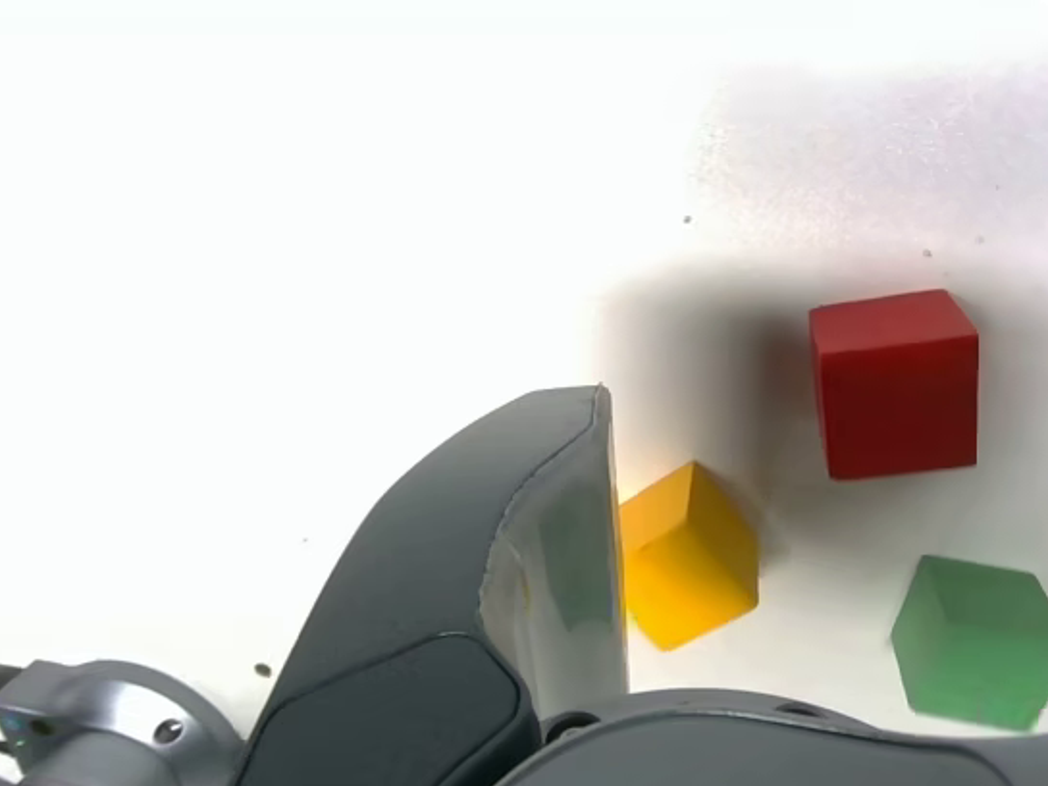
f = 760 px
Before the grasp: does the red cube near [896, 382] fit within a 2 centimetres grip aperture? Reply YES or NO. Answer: NO
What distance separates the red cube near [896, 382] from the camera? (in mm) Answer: 199
